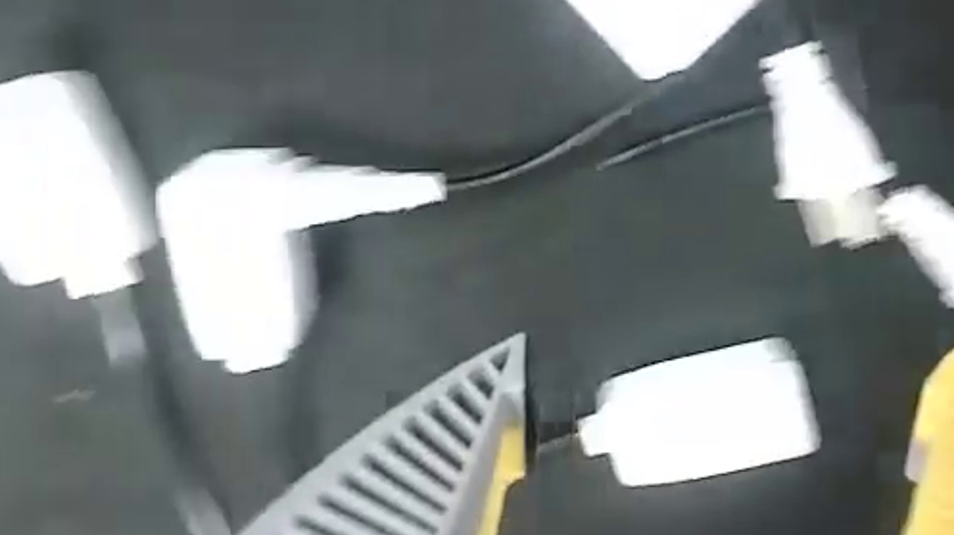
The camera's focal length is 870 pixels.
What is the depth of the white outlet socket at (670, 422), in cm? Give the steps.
True span ≈ 6.8 cm
Endpoints: (583, 442), (807, 392)
Span in pixels = √((807 - 583)² + (442 - 392)²) = 230 px
Distance from the camera = focal length × true span / span in pixels = 870 × 6.8 / 230 = 25.7 cm
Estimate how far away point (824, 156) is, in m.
0.227
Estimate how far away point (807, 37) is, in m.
0.228
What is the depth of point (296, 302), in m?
0.228
